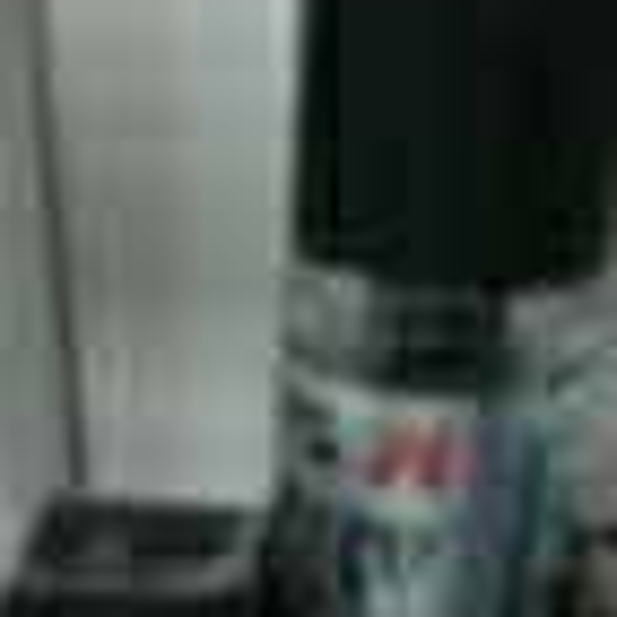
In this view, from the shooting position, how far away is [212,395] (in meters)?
0.123

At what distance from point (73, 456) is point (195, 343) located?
0.017 meters

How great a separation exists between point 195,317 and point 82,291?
0.010 m

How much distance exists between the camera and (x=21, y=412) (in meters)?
0.113

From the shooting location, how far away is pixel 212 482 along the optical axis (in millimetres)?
126

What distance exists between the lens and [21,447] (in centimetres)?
11.3

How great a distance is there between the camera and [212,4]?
109 millimetres

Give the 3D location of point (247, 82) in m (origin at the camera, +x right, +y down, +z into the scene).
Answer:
(-0.005, -0.019, 0.111)

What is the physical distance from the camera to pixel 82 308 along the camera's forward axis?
0.121 meters

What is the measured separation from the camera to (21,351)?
0.112 metres

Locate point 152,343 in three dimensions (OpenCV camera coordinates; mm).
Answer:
(-14, 3, 122)

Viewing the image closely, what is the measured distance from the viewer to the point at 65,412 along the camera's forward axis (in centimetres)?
12.4
